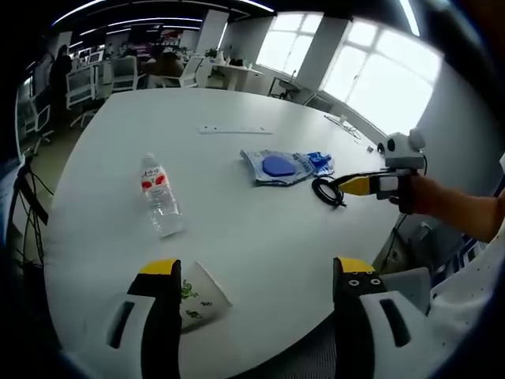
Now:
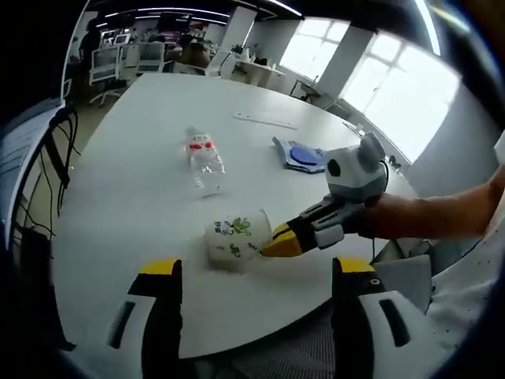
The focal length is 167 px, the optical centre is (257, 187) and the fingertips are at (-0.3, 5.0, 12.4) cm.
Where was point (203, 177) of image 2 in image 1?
[158, 217]
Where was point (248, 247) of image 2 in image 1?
[204, 305]
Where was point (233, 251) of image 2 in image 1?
[192, 315]
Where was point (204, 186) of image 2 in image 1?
[161, 228]
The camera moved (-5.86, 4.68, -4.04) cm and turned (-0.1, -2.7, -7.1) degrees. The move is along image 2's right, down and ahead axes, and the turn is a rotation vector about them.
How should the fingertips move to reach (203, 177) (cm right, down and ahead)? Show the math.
In image 1: (158, 217)
Lens distortion: too large to triangulate
Estimated depth ≈ 27.3 cm
Right of the camera ≈ -9.2 cm
Down from the camera ≈ -1.7 cm
From the fingertips = (right, down, depth) − fingertips = (-9.2, -1.7, 27.3) − (-0.3, 5.0, 12.4) = (-8.9, -6.7, 14.9) cm
Would closing now pinch that exact spot? no
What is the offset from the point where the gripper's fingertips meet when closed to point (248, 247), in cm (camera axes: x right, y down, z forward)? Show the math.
In image 1: (204, 305)
Lens distortion: too large to triangulate
Estimated depth ≈ 19.1 cm
Right of the camera ≈ -1.0 cm
Down from the camera ≈ 7.2 cm
From the fingertips = (right, down, depth) − fingertips = (-1.0, 7.2, 19.1) − (-0.3, 5.0, 12.4) = (-0.7, 2.2, 6.7) cm
Would closing now pinch that exact spot? no
